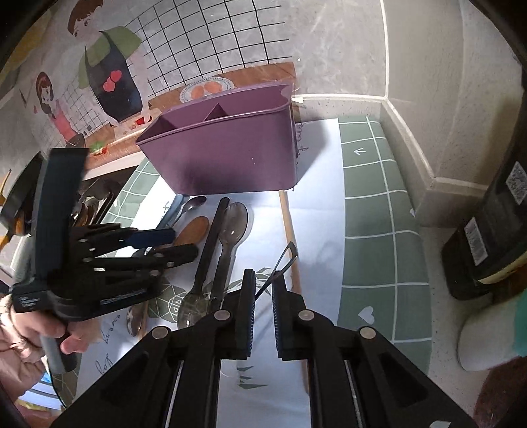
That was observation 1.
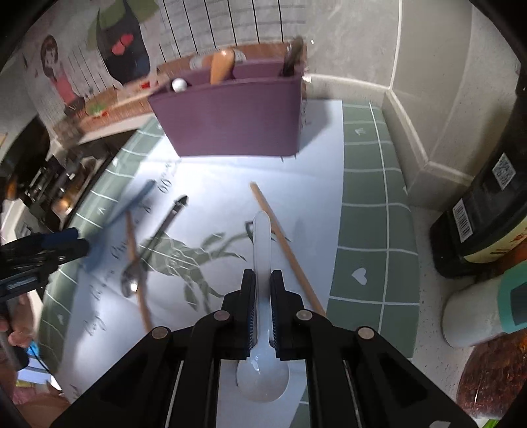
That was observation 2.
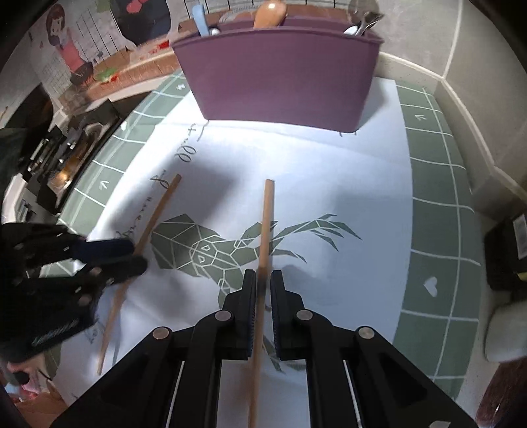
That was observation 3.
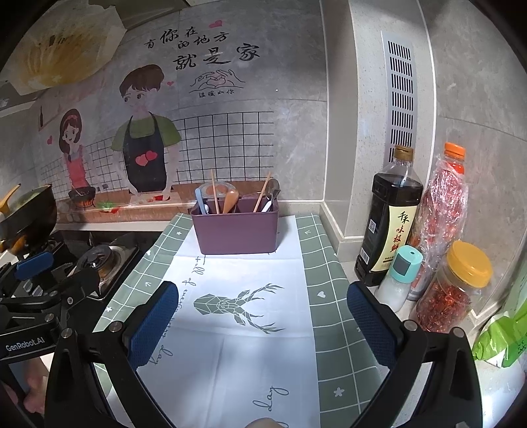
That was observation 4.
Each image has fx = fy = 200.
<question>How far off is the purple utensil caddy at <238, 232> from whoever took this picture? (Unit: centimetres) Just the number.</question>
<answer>43.1</answer>
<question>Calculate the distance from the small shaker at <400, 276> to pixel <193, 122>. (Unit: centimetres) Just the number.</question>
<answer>58.3</answer>
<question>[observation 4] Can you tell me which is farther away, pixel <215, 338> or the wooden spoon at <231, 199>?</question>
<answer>wooden spoon at <231, 199></answer>
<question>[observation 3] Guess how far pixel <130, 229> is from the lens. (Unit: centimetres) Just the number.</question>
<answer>16.4</answer>
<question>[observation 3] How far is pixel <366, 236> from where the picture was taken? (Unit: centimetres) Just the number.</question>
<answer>13.5</answer>
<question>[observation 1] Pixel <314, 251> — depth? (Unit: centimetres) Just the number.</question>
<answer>18.4</answer>
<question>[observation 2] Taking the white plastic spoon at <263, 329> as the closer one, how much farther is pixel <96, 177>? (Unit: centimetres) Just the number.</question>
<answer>15.7</answer>
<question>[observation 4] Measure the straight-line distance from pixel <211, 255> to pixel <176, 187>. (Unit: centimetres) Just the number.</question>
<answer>26.4</answer>
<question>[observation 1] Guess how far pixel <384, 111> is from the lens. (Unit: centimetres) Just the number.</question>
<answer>23.3</answer>
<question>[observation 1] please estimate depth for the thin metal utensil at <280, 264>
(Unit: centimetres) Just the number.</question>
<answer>18.5</answer>
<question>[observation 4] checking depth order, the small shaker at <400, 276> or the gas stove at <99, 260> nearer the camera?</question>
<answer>small shaker</answer>
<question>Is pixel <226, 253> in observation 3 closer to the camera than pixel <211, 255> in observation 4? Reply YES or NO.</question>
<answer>YES</answer>
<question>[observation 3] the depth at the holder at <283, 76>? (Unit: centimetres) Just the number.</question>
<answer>13.9</answer>
